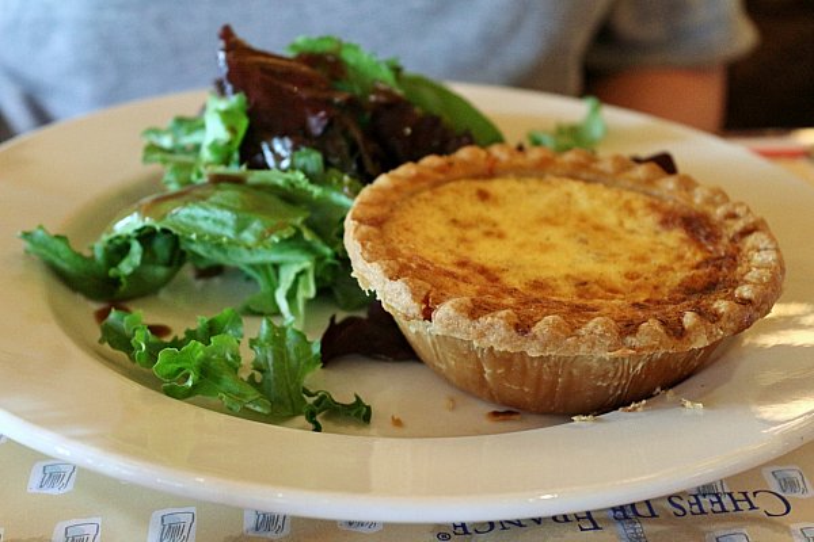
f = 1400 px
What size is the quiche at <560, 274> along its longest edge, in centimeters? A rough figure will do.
Approximately 12 centimeters.
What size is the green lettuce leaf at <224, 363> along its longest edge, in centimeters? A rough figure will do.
Approximately 7 centimeters.
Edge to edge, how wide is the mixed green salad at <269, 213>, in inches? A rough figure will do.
My estimate is 5 inches.
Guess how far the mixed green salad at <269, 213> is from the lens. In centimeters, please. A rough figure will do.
The mixed green salad at <269, 213> sits about 42 centimeters away.
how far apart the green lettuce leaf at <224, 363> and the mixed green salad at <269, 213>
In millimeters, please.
Straight line: 69 millimeters.
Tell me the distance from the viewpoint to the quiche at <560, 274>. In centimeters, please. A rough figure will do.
Approximately 38 centimeters.
